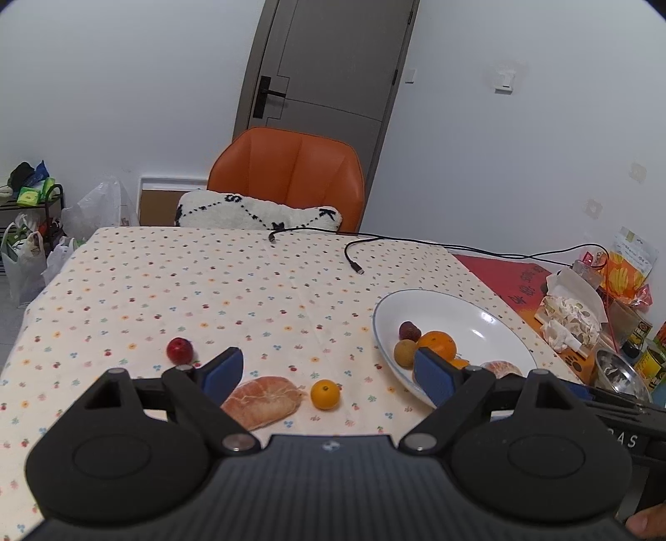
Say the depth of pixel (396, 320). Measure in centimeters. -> 35.6 cm.
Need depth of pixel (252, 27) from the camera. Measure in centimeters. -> 120.0 cm.
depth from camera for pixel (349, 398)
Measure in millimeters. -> 267 mm.
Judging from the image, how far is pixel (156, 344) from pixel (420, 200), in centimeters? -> 146.8 cm.
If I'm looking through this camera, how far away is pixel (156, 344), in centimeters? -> 25.9 cm.
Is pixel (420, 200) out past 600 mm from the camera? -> Yep.
